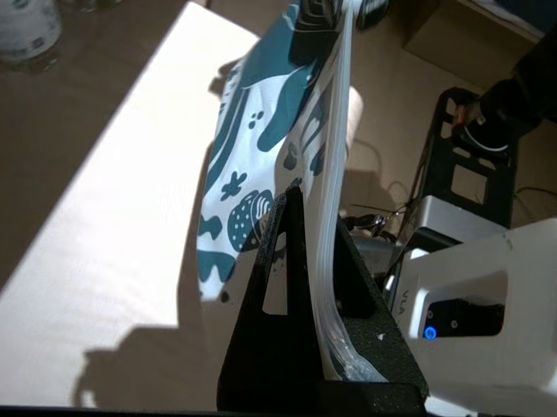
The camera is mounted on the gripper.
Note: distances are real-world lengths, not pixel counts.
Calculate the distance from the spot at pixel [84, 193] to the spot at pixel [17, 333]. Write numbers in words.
one hundred six millimetres

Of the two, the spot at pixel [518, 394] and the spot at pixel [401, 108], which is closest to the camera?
the spot at pixel [518, 394]

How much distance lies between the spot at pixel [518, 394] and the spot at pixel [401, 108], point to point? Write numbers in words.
one thousand three hundred eighteen millimetres

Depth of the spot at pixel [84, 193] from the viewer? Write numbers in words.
two hundred eighty-four millimetres

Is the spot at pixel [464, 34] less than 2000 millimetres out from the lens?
yes

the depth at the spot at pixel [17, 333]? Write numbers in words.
two hundred forty millimetres

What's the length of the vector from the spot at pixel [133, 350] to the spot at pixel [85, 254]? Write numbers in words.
seventy-eight millimetres

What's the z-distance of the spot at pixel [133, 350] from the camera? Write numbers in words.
two hundred sixty millimetres

